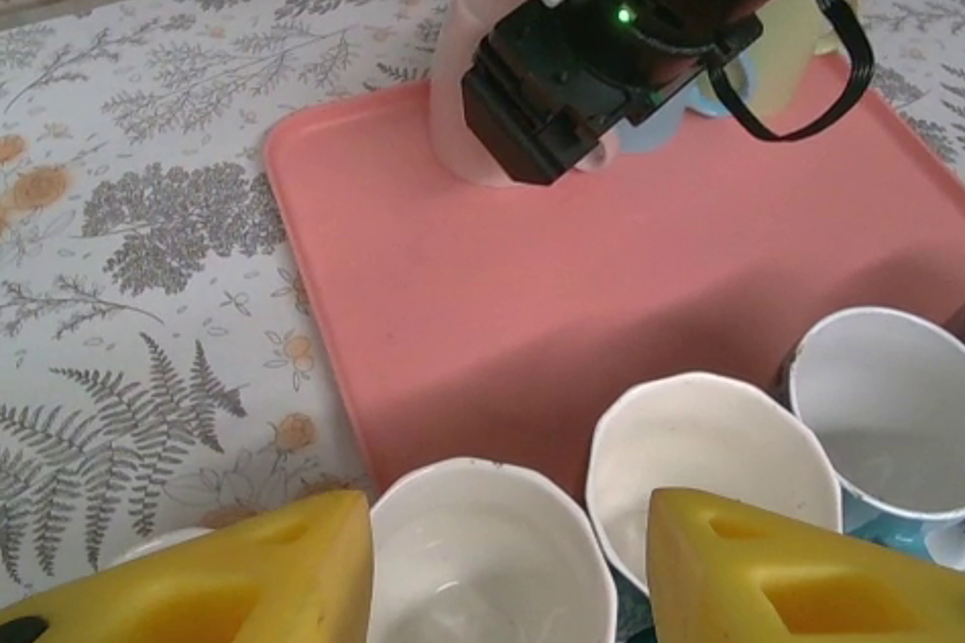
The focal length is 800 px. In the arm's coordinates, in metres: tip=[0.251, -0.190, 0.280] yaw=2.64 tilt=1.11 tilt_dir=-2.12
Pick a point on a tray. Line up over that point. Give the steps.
Tray: at (652, 275)
Spot straight below the gripper: below the image
Error right in the image: about 0.101 m
Error up in the image: about 0.215 m
Image right, in the arm's axes = (cos(yaw), sin(yaw)) = (cos(2.64), sin(2.64)) = (-0.877, 0.481)
Image up, in the arm's axes = (-sin(yaw), cos(yaw)) = (-0.481, -0.877)
Move = error right * image right + error up * image up = 0.101 * (-0.877, 0.481) + 0.215 * (-0.481, -0.877) = (-0.192, -0.140) m
Target = tip + move = (0.251, -0.190) + (-0.192, -0.140) = (0.059, -0.330) m
Distance to move = sqrt((-0.192)^2 + (-0.140)^2) = 0.238 m
Already lined up (within 0.02 m)? 0.238 >= 0.02, so no
